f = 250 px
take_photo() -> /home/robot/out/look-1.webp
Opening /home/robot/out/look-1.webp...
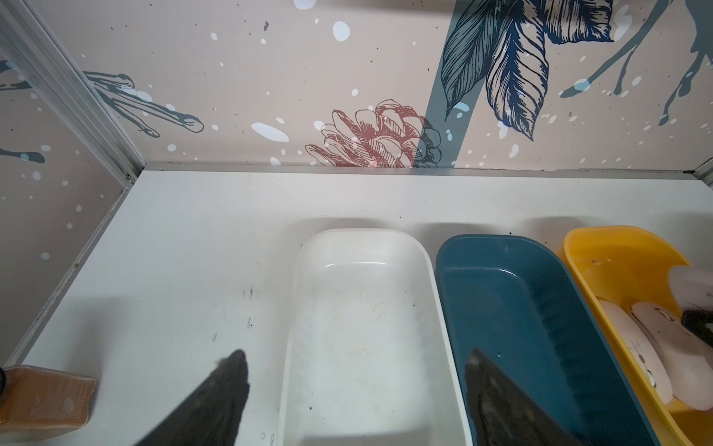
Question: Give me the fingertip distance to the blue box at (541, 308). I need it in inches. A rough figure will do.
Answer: ~14 inches

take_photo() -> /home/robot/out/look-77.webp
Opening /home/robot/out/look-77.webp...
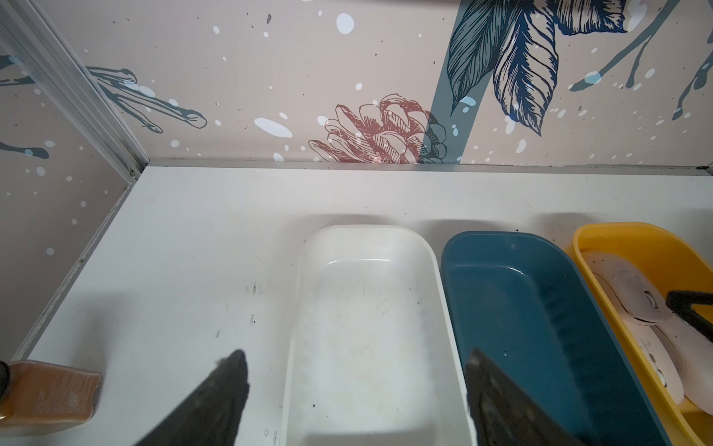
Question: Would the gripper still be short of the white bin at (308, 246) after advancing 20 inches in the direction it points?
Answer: No

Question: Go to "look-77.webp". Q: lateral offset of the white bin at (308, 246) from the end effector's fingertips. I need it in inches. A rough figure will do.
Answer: Left by 2 inches

